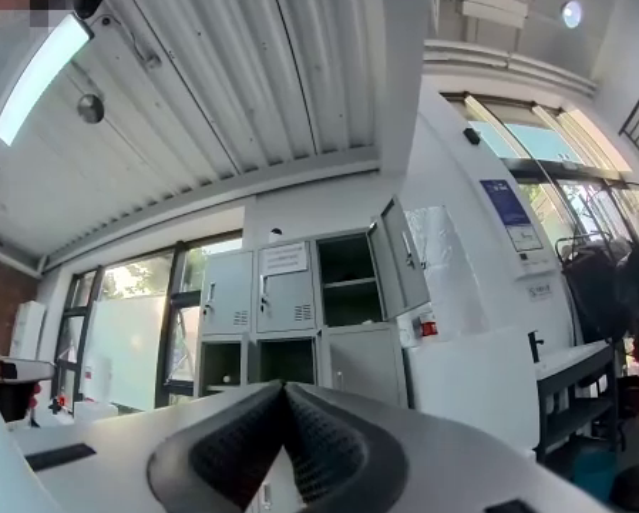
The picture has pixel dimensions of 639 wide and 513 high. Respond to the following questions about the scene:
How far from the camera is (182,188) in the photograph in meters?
1.900

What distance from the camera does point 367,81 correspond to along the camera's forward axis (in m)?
1.343

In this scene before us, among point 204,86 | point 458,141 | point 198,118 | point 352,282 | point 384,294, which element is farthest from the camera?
point 458,141

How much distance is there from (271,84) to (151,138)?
106.5cm

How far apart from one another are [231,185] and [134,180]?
1.034 m

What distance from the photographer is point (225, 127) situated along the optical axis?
1.483m

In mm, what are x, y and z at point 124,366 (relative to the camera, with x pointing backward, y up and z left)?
(-1593, -1195, 2111)

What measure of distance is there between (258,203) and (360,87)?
123.7 cm

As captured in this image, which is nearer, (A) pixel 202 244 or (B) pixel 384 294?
(B) pixel 384 294

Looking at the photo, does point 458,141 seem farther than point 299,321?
Yes

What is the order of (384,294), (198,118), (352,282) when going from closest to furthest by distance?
1. (384,294)
2. (352,282)
3. (198,118)

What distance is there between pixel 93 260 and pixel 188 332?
218.6cm

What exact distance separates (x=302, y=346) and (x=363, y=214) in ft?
3.442

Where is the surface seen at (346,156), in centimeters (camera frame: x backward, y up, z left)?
(-180.7, 86.4, -24.6)

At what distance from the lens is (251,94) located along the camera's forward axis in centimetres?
132.2

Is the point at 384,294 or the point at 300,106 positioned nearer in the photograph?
the point at 384,294

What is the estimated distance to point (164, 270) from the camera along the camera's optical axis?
2093mm

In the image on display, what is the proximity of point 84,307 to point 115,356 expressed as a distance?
1249 mm

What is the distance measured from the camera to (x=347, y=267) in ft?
4.006

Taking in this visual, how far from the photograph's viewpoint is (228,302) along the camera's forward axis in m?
0.953

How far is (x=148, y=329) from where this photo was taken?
176.7 cm

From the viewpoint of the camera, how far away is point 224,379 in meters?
0.923

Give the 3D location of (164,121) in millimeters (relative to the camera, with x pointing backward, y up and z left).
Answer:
(-1282, 1089, 1153)
